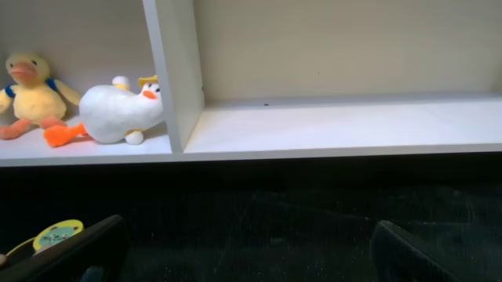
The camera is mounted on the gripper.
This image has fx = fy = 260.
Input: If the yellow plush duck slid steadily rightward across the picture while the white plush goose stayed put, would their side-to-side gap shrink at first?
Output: yes
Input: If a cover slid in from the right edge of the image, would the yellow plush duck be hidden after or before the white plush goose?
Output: after
